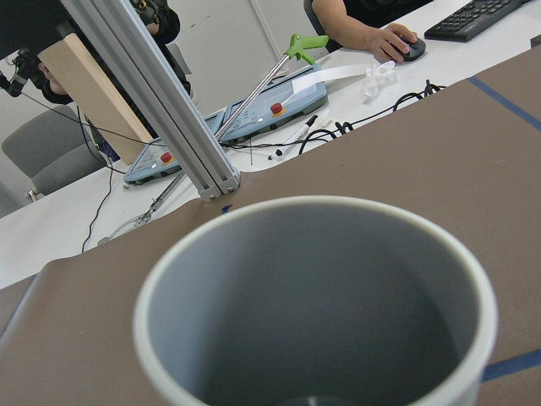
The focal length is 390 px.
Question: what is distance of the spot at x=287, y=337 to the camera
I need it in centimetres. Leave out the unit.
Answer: 15.1

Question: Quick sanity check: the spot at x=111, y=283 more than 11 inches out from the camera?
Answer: yes

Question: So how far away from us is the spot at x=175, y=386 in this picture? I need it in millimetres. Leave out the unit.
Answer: 84

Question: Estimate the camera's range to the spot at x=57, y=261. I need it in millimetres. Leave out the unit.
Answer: 711

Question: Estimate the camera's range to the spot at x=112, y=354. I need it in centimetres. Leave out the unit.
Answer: 46.1

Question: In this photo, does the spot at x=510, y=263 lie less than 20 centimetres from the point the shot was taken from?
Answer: no

